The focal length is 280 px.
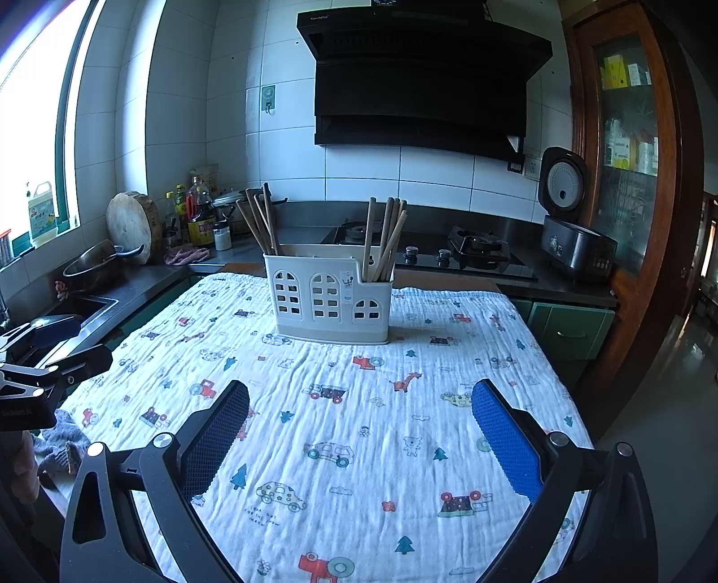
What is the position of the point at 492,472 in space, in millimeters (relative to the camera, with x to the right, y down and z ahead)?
(142, 177, 229)

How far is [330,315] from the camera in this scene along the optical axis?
0.419m

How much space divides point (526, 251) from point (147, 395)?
1.316 m

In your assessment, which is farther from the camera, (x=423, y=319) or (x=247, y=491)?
(x=423, y=319)

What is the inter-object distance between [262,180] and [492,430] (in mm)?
1364

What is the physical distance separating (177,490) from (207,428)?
2.7 centimetres

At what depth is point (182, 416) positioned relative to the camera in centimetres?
28.3

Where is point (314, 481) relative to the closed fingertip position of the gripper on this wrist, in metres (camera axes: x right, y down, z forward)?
(-0.044, 0.137, 0.100)

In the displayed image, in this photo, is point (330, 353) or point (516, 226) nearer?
point (330, 353)

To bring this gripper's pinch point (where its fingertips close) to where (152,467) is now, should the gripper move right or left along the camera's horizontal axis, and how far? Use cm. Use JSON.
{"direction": "left", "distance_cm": 5.5}

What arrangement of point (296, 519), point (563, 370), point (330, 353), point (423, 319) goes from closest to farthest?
point (296, 519) < point (330, 353) < point (423, 319) < point (563, 370)

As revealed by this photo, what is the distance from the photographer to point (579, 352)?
29.48 inches

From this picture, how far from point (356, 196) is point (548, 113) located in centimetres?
103.9

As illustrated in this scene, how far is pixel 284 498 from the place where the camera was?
8.26 inches

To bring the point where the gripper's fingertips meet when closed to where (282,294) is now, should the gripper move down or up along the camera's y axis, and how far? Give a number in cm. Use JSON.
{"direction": "up", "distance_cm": 5.3}

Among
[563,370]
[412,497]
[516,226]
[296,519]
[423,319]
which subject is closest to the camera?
[296,519]

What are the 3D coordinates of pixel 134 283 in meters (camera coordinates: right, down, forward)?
(-0.731, -0.073, 0.686)

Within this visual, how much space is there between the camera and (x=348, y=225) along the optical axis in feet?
3.354

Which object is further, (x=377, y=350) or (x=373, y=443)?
(x=377, y=350)

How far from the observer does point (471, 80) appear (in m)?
0.759

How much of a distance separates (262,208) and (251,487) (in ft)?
1.217

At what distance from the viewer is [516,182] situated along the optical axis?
3.336ft

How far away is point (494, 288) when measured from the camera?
654 millimetres

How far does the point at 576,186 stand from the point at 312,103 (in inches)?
47.62

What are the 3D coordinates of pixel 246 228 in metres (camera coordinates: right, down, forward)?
(-0.484, -0.332, 1.101)

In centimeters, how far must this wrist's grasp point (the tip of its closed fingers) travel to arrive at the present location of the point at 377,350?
29.9

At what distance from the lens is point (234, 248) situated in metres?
0.957
